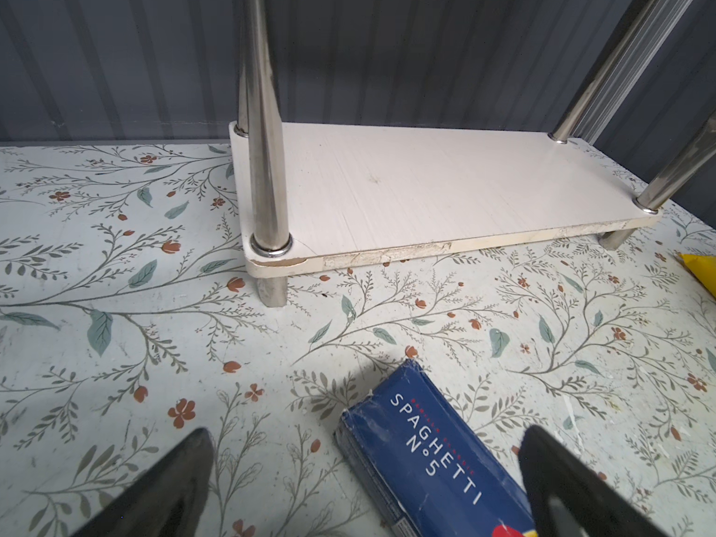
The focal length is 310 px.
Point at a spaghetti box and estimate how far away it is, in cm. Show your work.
Position in the image: (444, 494)
Endpoints: (385, 519), (479, 440)
Apparent span = √((479 − 385)² + (519 − 440)²) = 123 px
True span ≈ 7.1 cm
Distance = focal length × true span / apparent span = 310 × 7.1 / 123 = 17.9 cm
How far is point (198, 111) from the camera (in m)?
0.431
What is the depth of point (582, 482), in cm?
7.2
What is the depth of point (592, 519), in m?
0.067
